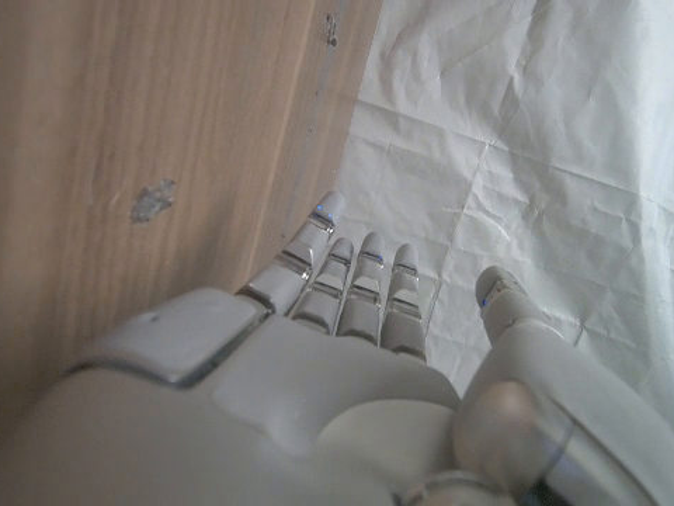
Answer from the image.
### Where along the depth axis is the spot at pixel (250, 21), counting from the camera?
about 0.166 m

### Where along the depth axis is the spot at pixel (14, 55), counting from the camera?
about 0.082 m

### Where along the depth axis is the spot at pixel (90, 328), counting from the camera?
about 0.125 m

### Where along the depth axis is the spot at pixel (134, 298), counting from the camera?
about 0.142 m

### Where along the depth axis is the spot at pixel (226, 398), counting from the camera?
about 0.057 m

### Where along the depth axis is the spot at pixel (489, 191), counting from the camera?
about 0.509 m

